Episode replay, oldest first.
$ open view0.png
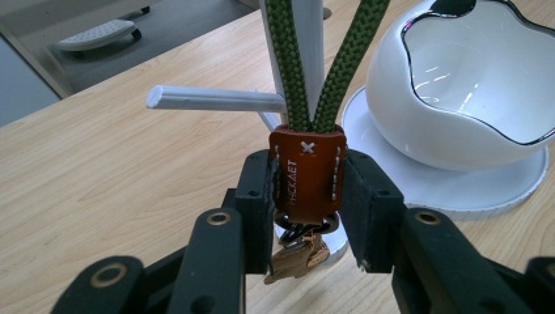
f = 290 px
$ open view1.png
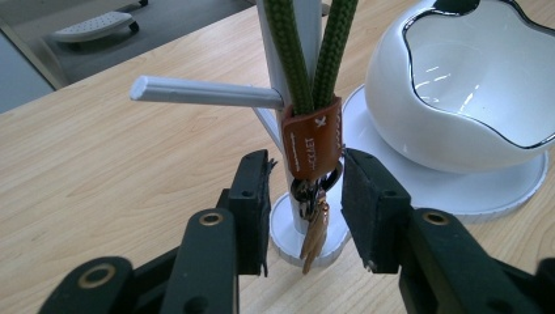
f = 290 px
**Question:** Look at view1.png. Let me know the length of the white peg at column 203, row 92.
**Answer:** 4.1 centimetres

